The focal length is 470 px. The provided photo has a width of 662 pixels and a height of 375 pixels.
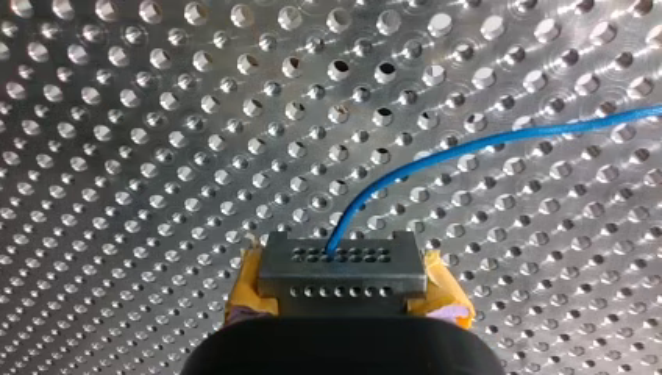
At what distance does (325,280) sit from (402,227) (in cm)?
13.4

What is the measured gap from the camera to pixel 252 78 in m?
0.208

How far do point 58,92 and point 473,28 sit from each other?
0.633 feet

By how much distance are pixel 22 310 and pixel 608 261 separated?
0.372 metres

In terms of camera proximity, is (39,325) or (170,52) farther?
(39,325)

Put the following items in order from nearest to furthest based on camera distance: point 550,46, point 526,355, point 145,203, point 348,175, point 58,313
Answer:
point 550,46 < point 348,175 < point 145,203 < point 526,355 < point 58,313

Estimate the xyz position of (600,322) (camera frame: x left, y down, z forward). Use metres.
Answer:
(-0.147, 0.067, 0.259)

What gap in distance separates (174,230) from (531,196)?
0.192m

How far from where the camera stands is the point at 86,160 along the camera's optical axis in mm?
249

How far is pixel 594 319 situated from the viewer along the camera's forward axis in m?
0.258

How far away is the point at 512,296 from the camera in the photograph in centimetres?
25.8

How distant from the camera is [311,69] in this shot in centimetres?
20.1

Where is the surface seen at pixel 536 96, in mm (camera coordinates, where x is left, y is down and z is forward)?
(-83, -43, 194)

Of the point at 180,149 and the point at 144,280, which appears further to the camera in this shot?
the point at 144,280

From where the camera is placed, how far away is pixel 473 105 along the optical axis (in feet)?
0.655

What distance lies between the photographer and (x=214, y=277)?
0.934 ft

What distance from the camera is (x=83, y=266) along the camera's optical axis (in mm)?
298

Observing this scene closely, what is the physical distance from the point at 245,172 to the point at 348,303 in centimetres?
13.6

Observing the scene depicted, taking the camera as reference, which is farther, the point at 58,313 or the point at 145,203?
the point at 58,313

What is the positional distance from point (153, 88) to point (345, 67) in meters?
0.090

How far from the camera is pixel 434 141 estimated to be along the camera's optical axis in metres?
0.212

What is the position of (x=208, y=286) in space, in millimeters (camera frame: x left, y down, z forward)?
(77, 53, 291)

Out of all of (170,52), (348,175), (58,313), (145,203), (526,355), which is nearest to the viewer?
(170,52)
